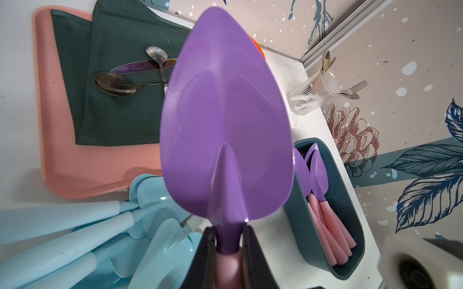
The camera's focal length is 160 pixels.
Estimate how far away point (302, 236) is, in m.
0.313
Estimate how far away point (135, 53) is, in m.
0.284
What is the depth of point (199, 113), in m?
0.079
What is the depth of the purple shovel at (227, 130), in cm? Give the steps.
Real span ≈ 6.3 cm
Endpoints: (160, 134), (289, 127)
Apparent span = √((289 - 160)² + (134 - 127)²) = 129 px
Distance = focal length × real span / apparent span = 160 × 6.3 / 129 = 7.8 cm
